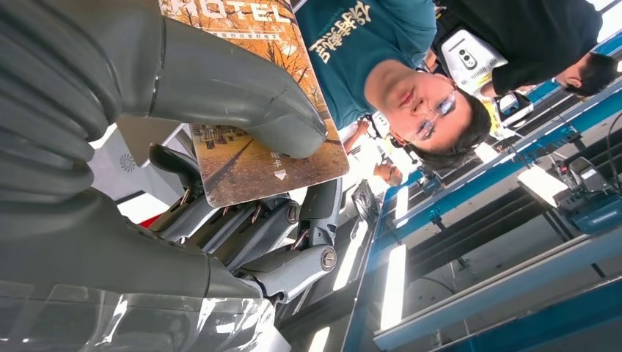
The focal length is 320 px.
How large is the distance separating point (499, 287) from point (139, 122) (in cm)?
230.6

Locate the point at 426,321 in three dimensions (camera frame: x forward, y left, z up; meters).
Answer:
(2.354, -0.871, -1.063)

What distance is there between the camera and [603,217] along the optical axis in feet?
4.822

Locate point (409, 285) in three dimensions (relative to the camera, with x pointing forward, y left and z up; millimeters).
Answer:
(3473, -1095, -1167)

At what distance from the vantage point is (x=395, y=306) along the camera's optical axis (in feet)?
9.245

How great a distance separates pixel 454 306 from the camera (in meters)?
2.212

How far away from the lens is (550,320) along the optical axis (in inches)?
75.72

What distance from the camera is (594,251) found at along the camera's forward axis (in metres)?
1.627

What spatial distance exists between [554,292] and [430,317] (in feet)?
2.674

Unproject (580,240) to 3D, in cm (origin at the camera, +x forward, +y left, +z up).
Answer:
(167.8, -144.8, -32.5)

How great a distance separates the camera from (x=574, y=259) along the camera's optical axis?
1.697 metres

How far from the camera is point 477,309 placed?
6.980 ft

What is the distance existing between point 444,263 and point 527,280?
64.81 inches

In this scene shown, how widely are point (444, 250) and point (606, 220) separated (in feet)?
6.657

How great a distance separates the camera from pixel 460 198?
377.1 cm

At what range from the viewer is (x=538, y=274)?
1841 millimetres
